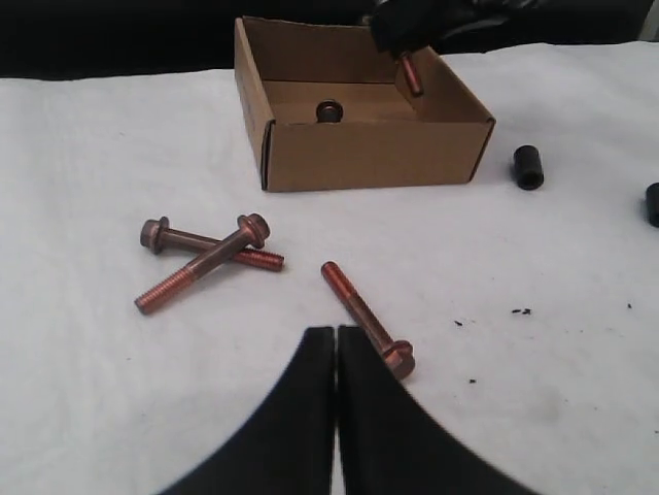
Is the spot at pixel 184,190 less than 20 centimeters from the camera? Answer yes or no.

no

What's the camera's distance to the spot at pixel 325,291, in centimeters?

Somewhere near 26.2 centimeters.

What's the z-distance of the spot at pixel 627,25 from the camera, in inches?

27.1 inches, roughly.

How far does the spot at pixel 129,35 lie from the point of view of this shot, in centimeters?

43.2 centimeters, roughly.

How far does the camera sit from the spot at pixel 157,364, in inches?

Estimated at 8.6 inches.

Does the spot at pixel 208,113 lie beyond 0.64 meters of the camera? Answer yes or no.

no

